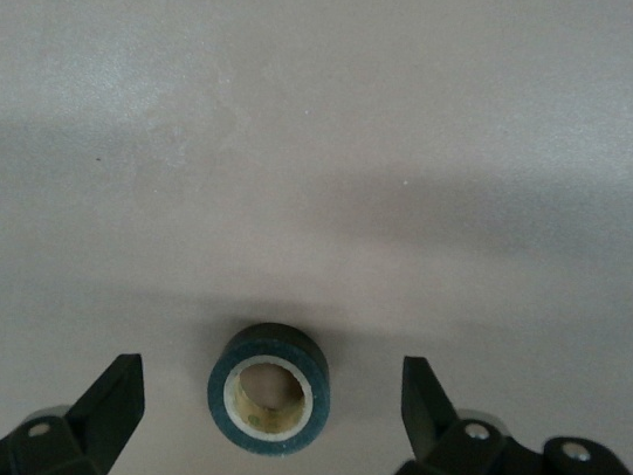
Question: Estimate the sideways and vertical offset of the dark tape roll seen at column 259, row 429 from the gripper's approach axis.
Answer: It's 0.8 centimeters left and 3.3 centimeters down in the gripper's frame.

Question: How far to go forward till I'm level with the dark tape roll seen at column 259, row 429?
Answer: I'd say 2.8 centimeters.

